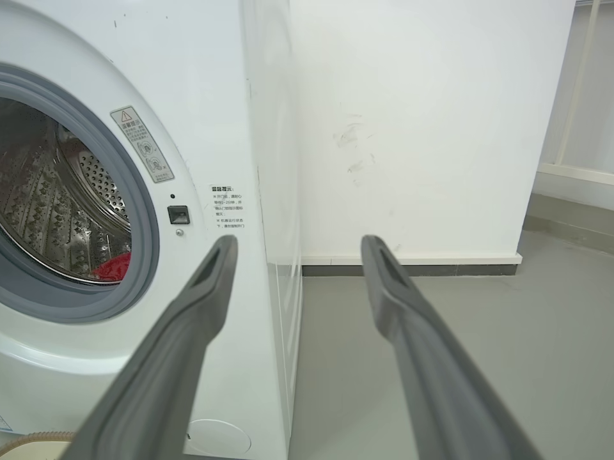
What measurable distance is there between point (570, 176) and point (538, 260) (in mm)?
538

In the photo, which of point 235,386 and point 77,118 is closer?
point 77,118

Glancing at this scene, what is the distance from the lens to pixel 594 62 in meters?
1.215

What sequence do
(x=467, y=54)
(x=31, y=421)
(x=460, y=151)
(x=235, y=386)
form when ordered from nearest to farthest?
(x=235, y=386), (x=31, y=421), (x=467, y=54), (x=460, y=151)

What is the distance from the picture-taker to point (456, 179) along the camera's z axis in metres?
0.941

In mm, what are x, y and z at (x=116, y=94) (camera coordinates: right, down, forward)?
(-189, -134, 298)

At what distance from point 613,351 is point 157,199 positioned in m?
1.062

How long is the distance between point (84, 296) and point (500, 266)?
1.143 m

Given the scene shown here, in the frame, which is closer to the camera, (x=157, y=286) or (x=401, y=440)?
(x=157, y=286)

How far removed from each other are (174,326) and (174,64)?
0.273 metres

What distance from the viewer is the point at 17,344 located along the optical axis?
462 mm

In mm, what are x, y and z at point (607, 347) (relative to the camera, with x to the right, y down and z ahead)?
(745, 292, 774)

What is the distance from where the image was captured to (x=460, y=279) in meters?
1.057

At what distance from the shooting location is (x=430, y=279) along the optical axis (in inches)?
41.85

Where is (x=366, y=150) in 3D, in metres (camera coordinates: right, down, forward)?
(0.169, -0.231, 0.916)

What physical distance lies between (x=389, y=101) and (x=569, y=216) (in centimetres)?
107.3

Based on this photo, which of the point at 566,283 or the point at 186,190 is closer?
the point at 186,190

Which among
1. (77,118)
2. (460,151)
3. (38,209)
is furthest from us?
(460,151)

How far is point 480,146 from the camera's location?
90.0 centimetres

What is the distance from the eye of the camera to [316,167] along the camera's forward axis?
37.18 inches

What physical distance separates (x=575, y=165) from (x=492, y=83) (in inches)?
34.30

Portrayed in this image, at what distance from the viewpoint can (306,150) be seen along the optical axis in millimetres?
916

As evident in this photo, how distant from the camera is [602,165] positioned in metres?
1.312
